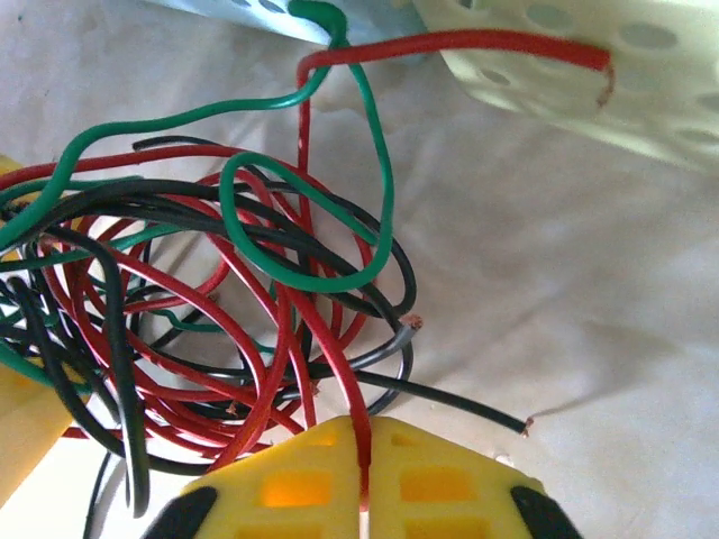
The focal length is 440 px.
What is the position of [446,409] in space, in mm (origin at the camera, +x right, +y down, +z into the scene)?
(25, 38, 125)

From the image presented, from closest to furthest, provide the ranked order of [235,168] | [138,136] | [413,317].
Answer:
[235,168] → [413,317] → [138,136]

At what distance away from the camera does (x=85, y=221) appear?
0.517 ft

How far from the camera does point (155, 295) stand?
0.161m

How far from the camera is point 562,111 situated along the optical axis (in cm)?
10.6

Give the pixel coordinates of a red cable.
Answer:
(339,366)

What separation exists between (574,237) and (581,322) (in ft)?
0.073

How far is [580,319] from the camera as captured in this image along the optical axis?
114 millimetres

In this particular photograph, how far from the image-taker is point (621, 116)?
93mm

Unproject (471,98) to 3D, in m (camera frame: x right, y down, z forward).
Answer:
(0.033, -0.052, 0.130)

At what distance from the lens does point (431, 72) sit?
0.446ft

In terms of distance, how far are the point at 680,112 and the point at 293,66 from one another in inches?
4.78

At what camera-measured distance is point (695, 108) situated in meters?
0.076

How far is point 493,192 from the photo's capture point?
125mm

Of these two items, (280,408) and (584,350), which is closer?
(584,350)

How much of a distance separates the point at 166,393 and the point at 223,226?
0.062 meters

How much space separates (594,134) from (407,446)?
0.090m

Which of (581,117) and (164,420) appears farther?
(164,420)
